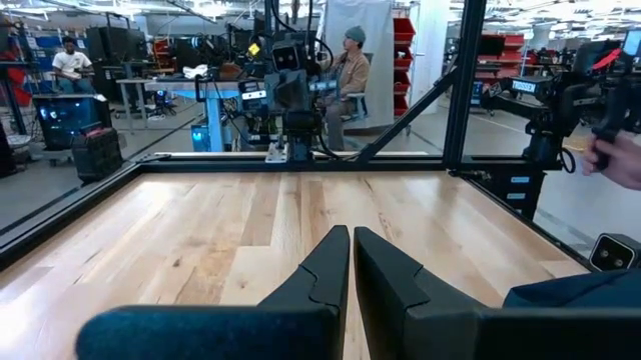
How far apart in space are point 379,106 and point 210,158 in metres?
2.600

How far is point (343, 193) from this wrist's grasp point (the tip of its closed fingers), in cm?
51.1

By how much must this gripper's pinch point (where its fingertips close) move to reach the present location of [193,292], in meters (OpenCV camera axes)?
(-0.152, 0.101, 0.245)

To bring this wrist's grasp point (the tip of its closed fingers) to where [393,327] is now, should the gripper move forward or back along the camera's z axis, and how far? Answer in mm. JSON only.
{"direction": "back", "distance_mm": 42}

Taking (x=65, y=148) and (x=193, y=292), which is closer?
(x=193, y=292)

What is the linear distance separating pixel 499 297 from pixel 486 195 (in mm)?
311

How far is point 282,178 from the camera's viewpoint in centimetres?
69.5

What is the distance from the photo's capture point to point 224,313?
1.32 inches

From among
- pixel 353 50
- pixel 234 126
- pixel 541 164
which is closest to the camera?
pixel 541 164

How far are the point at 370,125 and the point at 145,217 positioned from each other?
2.848 metres

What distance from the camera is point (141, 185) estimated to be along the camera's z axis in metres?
0.651

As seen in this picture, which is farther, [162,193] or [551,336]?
[162,193]

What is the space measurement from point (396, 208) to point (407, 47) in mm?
2916

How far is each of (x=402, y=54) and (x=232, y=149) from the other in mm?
1892

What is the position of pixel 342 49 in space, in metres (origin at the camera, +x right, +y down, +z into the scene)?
(0.180, -1.260, 3.038)

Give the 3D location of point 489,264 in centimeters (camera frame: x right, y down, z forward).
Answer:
(21.1, 10.3, 40.8)

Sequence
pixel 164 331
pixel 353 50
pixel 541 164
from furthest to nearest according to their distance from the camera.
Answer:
pixel 353 50 → pixel 541 164 → pixel 164 331

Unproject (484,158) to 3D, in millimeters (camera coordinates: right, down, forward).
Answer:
(389, -60, 779)

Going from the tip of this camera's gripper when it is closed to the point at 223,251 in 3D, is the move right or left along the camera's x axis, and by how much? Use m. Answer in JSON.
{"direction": "left", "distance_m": 0.142}

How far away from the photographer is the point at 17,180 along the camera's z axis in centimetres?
285.0

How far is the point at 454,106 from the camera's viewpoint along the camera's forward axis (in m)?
0.686

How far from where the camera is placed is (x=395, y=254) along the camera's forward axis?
0.263 ft

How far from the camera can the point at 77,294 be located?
34.9 cm

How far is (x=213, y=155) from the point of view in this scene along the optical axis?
79.5 centimetres

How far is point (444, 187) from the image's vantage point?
0.655 m

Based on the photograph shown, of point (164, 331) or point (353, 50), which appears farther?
point (353, 50)

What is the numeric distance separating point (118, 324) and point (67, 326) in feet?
1.226
